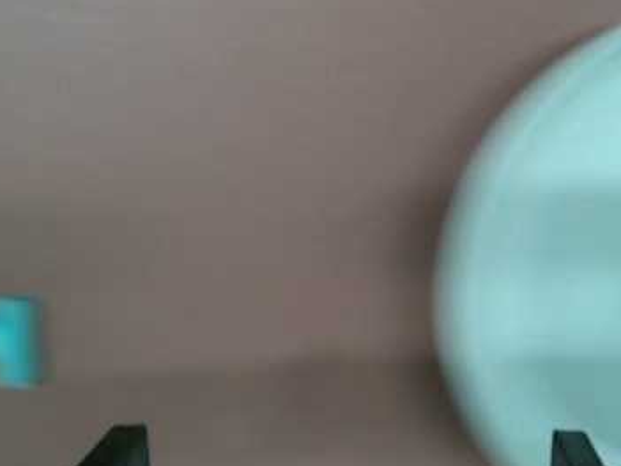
[request] At what distance from the camera does the point at (536, 48) appear?
A: 101.1 centimeters B: 11.2 centimeters C: 23.3 centimeters D: 48.5 centimeters
[reply] C
[request] What's the z-distance of the point at (248, 4) from the camera?
A: 24.4 centimeters B: 45.1 centimeters
[reply] A
[request] Distance between the point at (367, 139) and the point at (536, 48) please
A: 6.9 centimeters B: 9.9 centimeters
[reply] A
[request] Please tell me the depth of the point at (367, 139) as seen from the camera.
A: 15.7 centimeters B: 39.0 centimeters C: 24.7 centimeters
[reply] C
[request] depth from camera for the point at (349, 280)
A: 25.8 centimeters B: 12.2 centimeters C: 17.8 centimeters D: 8.4 centimeters
[reply] A
[request] Estimate how far from the lens the point at (381, 31) is.
A: 40.3 centimeters B: 67.9 centimeters C: 23.9 centimeters D: 14.2 centimeters
[reply] C
[request] what is distance of the point at (310, 295) to the camera
A: 18.1 centimeters B: 37.7 centimeters C: 26.1 centimeters
[reply] C
[request] The point at (248, 4) from the point at (87, 254), distance?
A: 20.6 centimeters B: 38.3 centimeters C: 71.4 centimeters D: 11.0 centimeters
[reply] D
